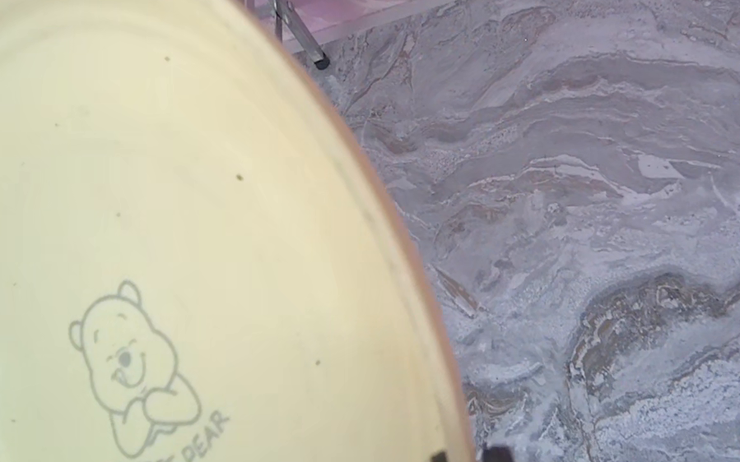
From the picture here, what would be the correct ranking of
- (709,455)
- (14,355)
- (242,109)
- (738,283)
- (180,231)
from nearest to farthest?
(242,109) → (180,231) → (14,355) → (709,455) → (738,283)

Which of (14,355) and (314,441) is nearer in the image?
(314,441)

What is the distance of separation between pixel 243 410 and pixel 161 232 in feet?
0.13

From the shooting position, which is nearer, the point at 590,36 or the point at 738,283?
the point at 738,283

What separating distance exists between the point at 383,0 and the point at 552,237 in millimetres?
335

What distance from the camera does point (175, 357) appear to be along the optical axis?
0.14m

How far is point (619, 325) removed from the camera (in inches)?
15.22

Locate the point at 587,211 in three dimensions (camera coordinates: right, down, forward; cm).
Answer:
(17.7, -1.5, 42.7)

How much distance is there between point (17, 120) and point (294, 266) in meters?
0.07

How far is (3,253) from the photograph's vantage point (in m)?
0.16

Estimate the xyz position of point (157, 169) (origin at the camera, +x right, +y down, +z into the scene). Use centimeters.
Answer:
(-4.3, -1.3, 12.5)

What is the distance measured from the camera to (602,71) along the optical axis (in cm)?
47.0

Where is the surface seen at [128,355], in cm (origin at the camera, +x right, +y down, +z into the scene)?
(-5.4, 2.6, 14.6)

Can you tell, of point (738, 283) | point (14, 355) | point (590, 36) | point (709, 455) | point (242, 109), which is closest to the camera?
point (242, 109)

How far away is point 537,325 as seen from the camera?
41.1 centimetres

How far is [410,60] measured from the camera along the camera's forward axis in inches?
22.29

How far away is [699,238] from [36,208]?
40.1cm

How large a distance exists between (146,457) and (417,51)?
48.6cm

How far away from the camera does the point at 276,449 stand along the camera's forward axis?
13.1 cm

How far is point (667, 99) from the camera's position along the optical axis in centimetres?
43.5

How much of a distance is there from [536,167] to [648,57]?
0.472 feet

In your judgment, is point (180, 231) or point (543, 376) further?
point (543, 376)

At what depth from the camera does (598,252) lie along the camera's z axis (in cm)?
41.1
